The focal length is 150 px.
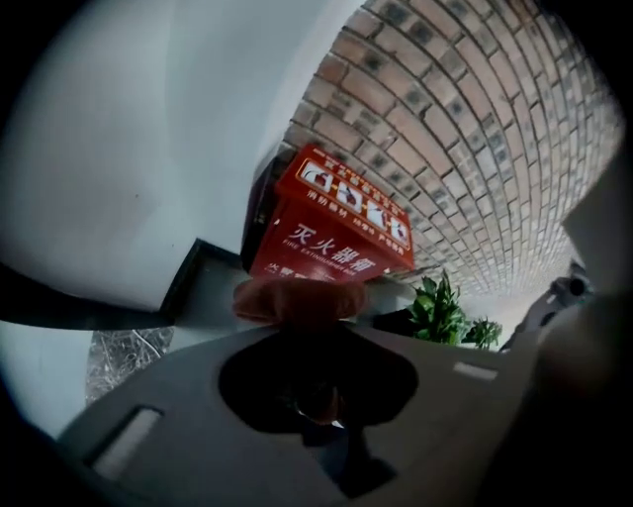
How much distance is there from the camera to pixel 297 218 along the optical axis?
0.955 ft

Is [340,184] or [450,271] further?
[450,271]

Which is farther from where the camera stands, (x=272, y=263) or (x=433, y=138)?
(x=272, y=263)

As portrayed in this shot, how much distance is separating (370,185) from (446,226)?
40.2 cm

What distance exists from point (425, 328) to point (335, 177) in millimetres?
750

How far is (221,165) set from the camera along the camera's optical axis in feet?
0.796

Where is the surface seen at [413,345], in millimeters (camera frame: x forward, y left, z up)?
(53, -42, -41)

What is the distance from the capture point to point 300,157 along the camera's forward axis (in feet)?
0.915

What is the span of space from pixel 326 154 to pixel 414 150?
229 mm

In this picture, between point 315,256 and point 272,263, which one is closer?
point 315,256

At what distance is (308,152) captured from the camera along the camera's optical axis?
0.981ft

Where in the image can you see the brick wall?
(476,130)

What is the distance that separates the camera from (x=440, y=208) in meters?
0.428

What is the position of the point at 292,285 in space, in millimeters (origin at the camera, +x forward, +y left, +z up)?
(96, 16, -23)

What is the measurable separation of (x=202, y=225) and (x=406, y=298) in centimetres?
154.9

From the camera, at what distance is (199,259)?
546mm

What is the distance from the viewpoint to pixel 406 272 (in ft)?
2.827

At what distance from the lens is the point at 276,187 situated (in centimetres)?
23.0
